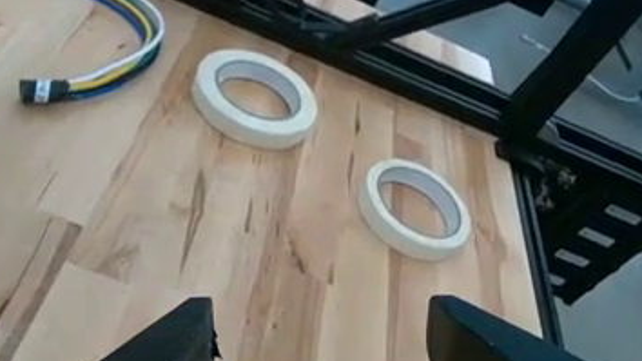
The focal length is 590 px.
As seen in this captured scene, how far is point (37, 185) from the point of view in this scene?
1.258 feet

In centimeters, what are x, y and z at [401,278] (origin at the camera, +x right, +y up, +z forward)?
(6.2, -7.8, 46.5)

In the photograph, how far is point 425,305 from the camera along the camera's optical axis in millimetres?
456

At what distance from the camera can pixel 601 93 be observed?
3379 millimetres

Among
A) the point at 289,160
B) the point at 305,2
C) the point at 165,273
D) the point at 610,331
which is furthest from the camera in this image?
the point at 610,331

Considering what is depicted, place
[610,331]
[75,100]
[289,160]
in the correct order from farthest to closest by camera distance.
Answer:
1. [610,331]
2. [289,160]
3. [75,100]

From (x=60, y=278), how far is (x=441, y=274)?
0.968 feet

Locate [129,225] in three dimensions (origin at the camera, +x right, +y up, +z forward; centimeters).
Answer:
(-13.2, -3.1, 39.2)

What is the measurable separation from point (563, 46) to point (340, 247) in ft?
1.100

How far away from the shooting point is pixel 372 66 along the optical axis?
652mm

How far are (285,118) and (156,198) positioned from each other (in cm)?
15.1

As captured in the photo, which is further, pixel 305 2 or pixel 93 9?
pixel 305 2

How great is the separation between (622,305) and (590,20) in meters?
1.680

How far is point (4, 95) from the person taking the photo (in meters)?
0.430

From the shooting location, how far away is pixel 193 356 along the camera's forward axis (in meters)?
0.083

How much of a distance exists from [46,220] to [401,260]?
271 mm

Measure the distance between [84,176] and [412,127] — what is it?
34.8 centimetres

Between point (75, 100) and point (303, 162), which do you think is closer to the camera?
point (75, 100)

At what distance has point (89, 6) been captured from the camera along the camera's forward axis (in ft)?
1.813

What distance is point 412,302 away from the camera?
45.2 cm

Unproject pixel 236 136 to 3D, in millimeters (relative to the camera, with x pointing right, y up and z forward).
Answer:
(-73, 36, 501)

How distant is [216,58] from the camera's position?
1.770 ft

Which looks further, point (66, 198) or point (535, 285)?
point (535, 285)
